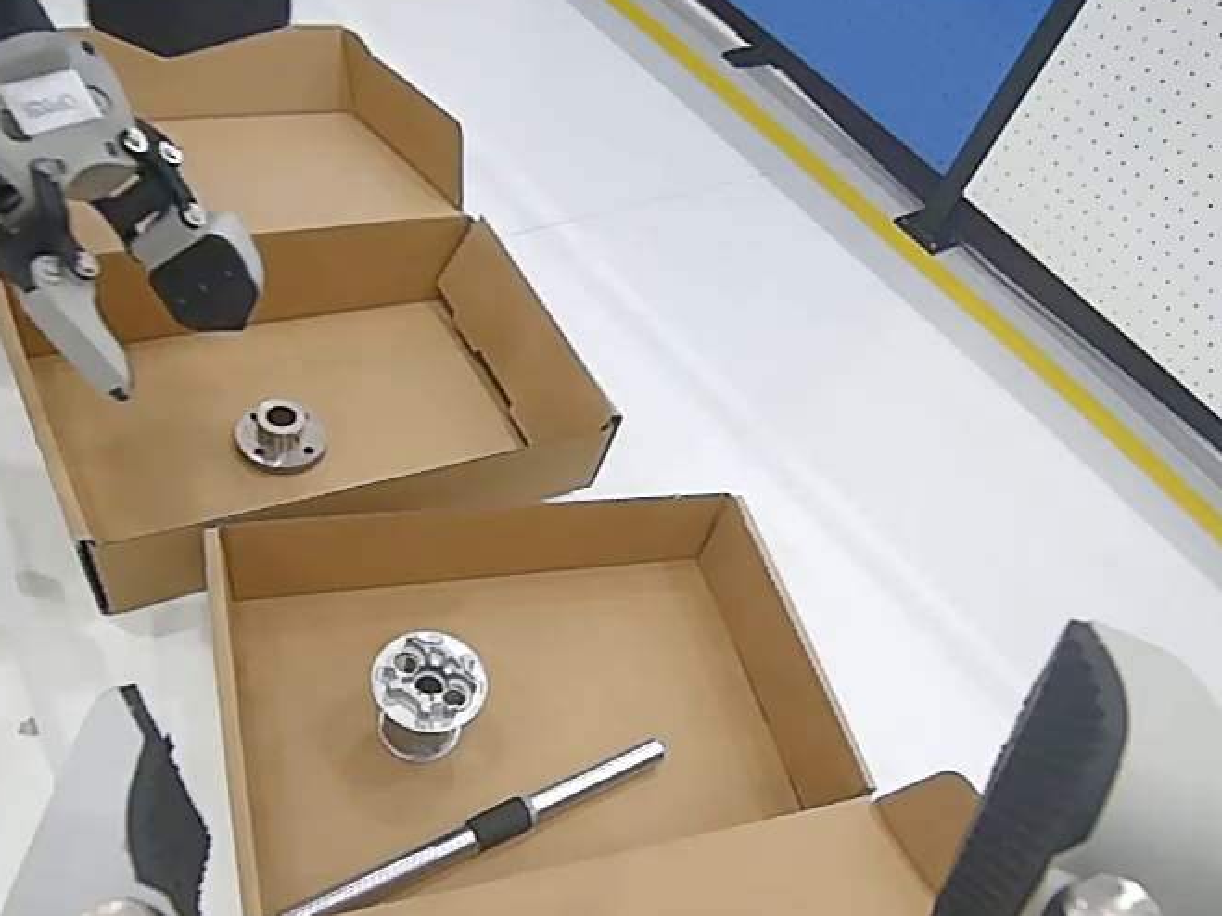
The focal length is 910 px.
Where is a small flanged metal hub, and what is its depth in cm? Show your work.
Position in the image: (423, 681)
Endpoints: (429, 631), (429, 761)
Size in pixels = 761 - 631 = 130 px
Real size ≈ 6.7 cm
Depth = focal length * real size / size in pixels = 910 * 6.7 / 130 = 46.9 cm
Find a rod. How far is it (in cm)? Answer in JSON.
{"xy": [497, 824], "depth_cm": 45.7}
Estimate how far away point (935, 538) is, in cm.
128.0
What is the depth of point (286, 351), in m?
0.589
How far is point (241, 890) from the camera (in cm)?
37.3
